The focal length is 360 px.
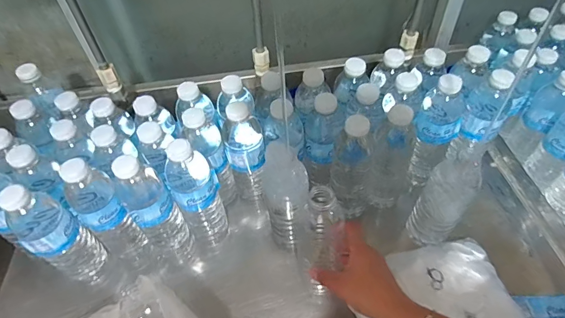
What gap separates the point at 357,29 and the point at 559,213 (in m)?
0.506

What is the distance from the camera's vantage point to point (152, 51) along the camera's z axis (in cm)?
75.4

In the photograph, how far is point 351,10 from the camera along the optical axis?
746 mm

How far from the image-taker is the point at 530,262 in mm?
551

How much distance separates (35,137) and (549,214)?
822 mm

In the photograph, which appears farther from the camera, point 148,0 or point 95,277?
point 148,0

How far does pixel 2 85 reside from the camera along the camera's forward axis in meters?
0.803

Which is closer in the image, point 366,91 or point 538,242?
point 366,91

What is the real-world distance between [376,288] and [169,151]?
0.298 meters

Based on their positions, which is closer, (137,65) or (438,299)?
(438,299)

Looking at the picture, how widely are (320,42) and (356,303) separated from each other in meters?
0.559

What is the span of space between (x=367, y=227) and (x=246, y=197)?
222 millimetres

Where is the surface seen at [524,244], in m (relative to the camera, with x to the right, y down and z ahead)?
(0.377, 0.134, 0.563)

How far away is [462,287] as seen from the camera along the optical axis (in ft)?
1.537

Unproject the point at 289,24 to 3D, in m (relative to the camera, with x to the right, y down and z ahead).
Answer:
(0.014, -0.283, 0.760)

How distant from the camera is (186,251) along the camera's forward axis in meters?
0.595

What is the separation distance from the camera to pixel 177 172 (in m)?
0.491

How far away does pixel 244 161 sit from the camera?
0.551m

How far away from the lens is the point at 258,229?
2.172ft

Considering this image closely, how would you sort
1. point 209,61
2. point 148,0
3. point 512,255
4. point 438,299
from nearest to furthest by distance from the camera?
point 438,299
point 512,255
point 148,0
point 209,61

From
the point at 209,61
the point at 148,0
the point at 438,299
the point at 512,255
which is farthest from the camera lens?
the point at 209,61

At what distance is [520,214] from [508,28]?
0.348 meters

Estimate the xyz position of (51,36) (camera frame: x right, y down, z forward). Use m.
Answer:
(-0.474, -0.252, 0.742)
